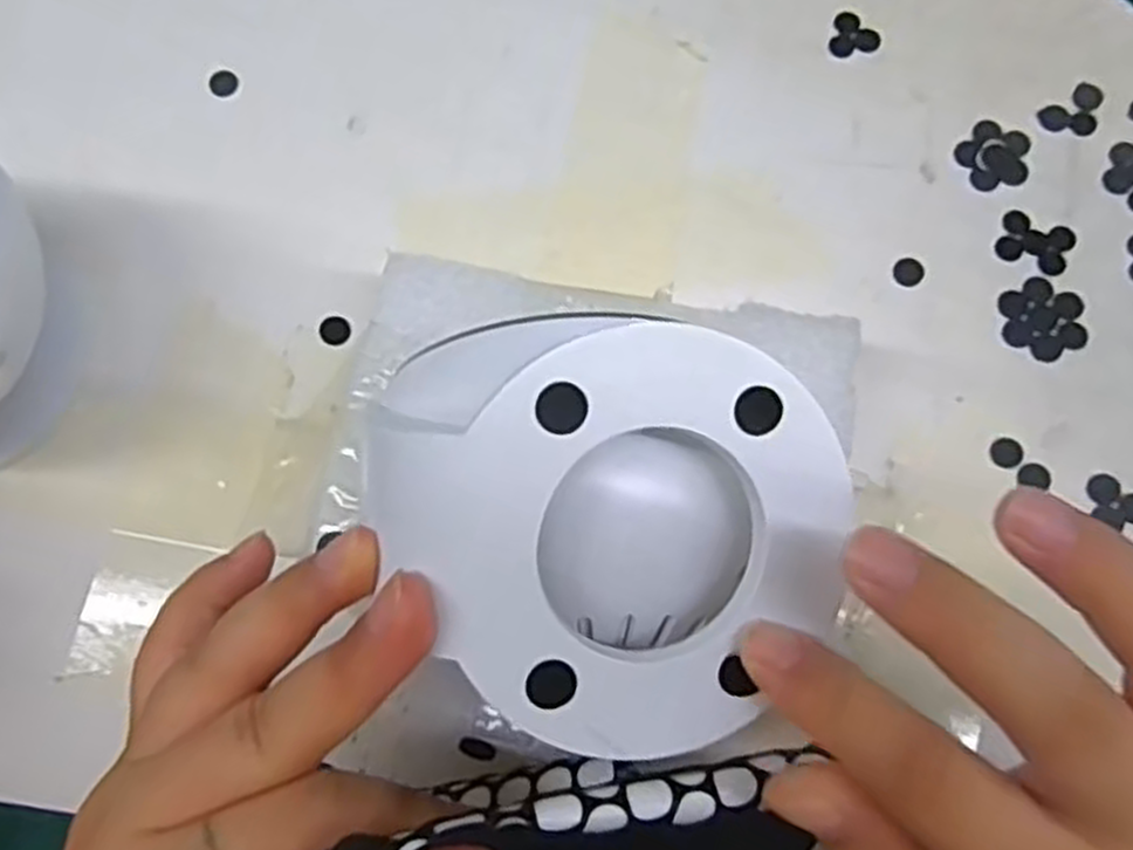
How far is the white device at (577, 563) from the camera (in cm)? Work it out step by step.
Opposite edges: (362, 517), (851, 517)
True span: about 10.9 cm
Apparent span = 851 - 362 = 489 px
Focal length: about 930 px
Depth = focal length * true span / apparent span = 930 * 10.9 / 489 = 20.7 cm
